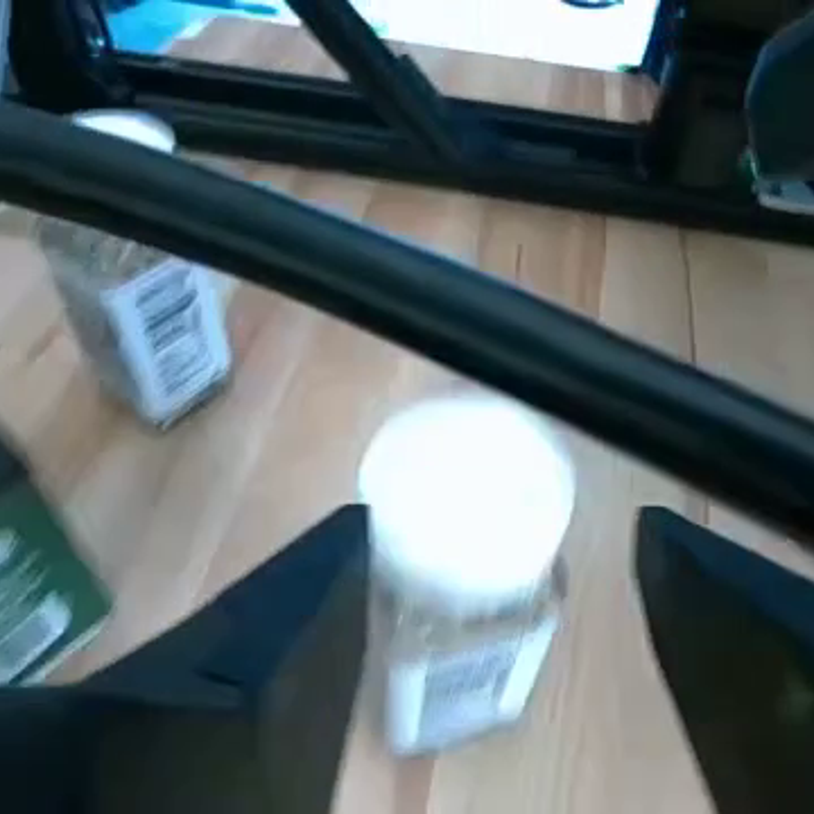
The distance separating the mid-table jar at <469, 568> from the fingertips is 1.2 inches.
